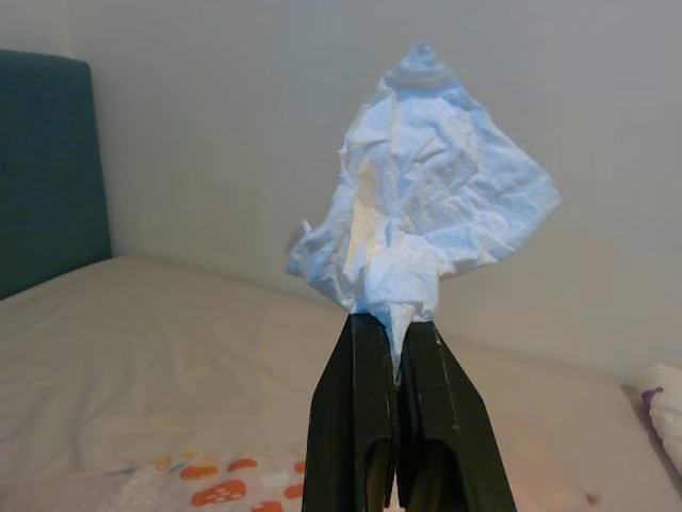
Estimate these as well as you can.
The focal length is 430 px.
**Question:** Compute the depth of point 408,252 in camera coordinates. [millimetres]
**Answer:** About 110 millimetres

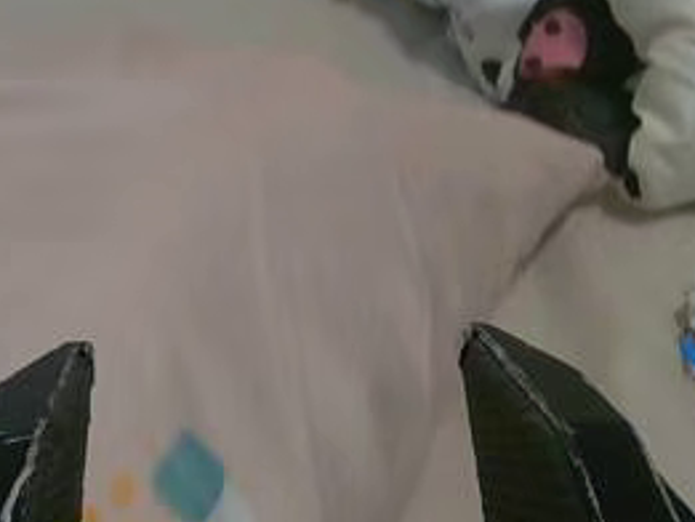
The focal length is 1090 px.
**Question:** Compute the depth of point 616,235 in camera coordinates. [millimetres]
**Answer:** About 526 millimetres

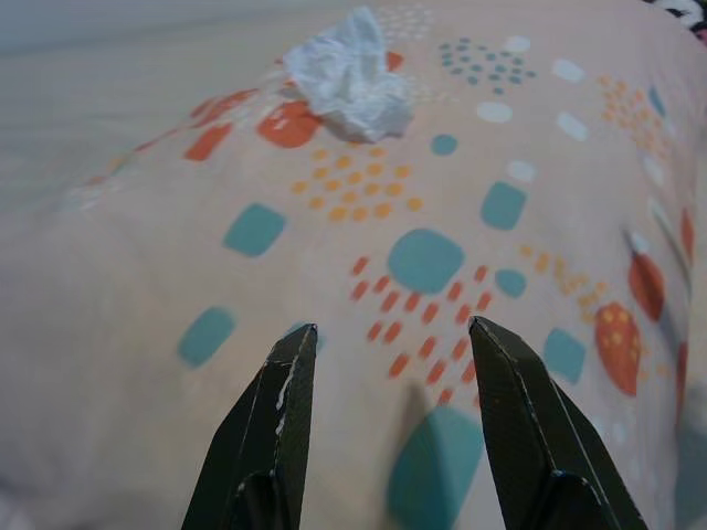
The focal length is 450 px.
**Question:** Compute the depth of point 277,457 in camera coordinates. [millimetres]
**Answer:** About 70 millimetres

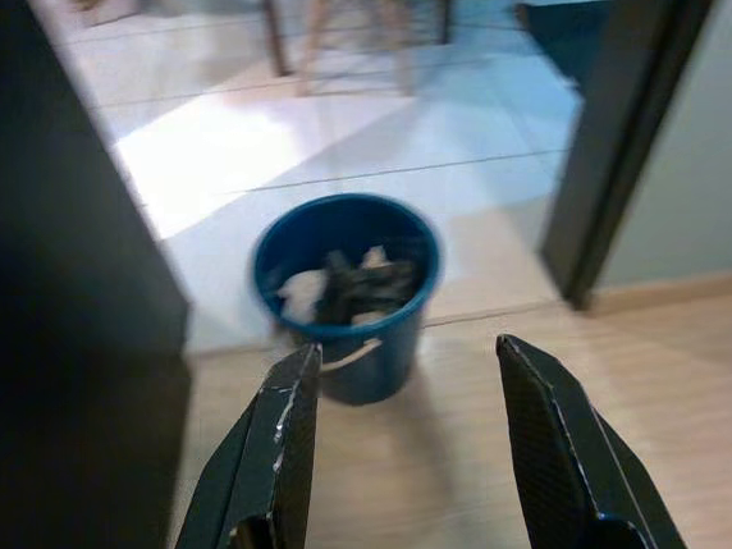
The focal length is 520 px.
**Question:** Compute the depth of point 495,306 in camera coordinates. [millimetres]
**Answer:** About 1029 millimetres

